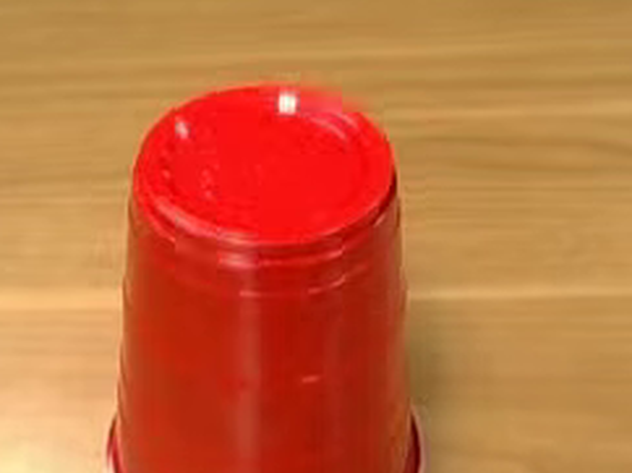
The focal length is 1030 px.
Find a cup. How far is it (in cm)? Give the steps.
Pixel: (262, 442)
Edges: (124, 333), (403, 333)
Span in pixels = 403 - 124 = 279 px
Real span ~ 7.1 cm
Depth = focal length * real span / span in pixels = 1030 * 7.1 / 279 = 26.2 cm
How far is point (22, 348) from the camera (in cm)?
34.4
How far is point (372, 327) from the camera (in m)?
0.248
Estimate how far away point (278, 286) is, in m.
0.227
